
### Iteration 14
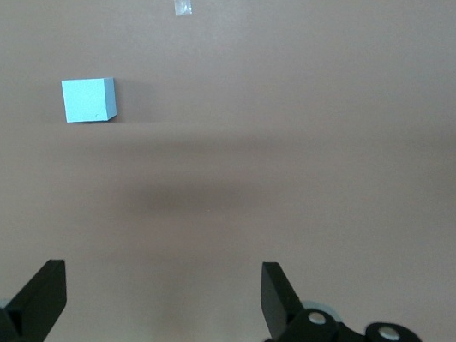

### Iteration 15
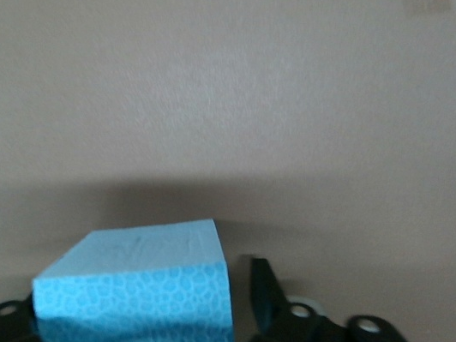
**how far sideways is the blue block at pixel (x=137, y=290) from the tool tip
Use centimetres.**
0.4 centimetres left

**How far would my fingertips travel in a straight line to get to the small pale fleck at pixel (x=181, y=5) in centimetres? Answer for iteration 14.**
41.9 centimetres

